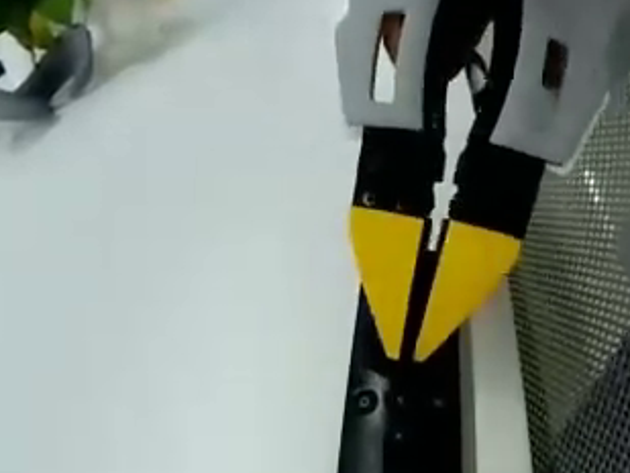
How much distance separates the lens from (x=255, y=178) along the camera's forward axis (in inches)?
9.96

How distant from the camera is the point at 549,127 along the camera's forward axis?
103mm

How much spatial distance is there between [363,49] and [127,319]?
157 millimetres

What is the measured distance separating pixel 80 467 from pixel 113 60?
1.661 feet

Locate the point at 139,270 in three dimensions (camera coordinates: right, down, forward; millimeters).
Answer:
(-93, 16, 214)

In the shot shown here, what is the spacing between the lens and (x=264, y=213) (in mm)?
229

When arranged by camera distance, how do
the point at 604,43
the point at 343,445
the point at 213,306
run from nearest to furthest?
the point at 604,43
the point at 343,445
the point at 213,306

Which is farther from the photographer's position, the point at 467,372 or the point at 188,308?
the point at 188,308

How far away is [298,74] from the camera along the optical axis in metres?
0.365

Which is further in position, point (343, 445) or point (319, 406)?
point (319, 406)

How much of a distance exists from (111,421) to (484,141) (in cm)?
17.2

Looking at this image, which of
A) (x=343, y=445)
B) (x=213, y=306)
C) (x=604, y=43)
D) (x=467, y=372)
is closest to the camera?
(x=604, y=43)

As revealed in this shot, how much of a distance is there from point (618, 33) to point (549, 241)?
0.388 feet

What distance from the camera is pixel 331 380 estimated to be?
152 millimetres

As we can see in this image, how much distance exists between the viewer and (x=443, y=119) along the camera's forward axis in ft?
0.405

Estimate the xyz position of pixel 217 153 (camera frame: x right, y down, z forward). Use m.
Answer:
(-0.067, -0.056, 0.284)

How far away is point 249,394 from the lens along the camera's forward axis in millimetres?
154

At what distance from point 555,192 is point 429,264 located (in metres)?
0.110

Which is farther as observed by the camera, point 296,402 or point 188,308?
point 188,308

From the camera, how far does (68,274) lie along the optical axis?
0.225 meters

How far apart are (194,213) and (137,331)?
0.259 ft

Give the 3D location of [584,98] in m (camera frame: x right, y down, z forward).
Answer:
(0.071, -0.040, 0.097)

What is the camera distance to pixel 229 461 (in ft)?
0.444
